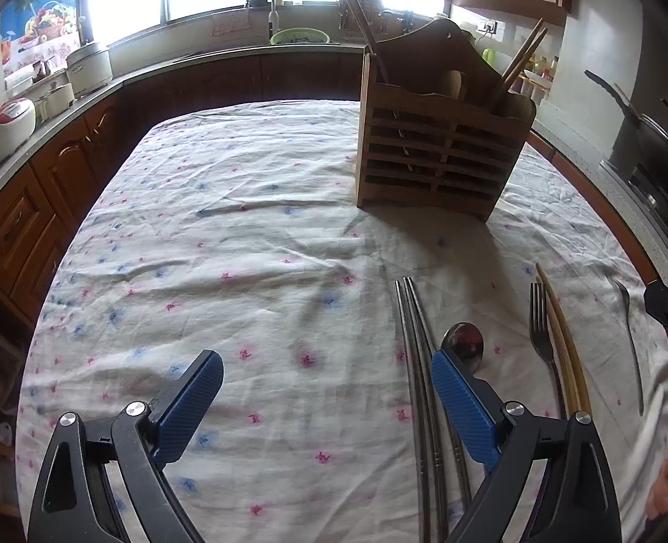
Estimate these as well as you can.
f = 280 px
For point 265,390 and point 231,257, which is farther from the camera? Answer: point 231,257
From the camera's point of view, is point 117,312 or point 476,77 farther away? Answer: point 476,77
Please report the distance between the lens and point 459,113. Answer in cm. Answer: 17.4
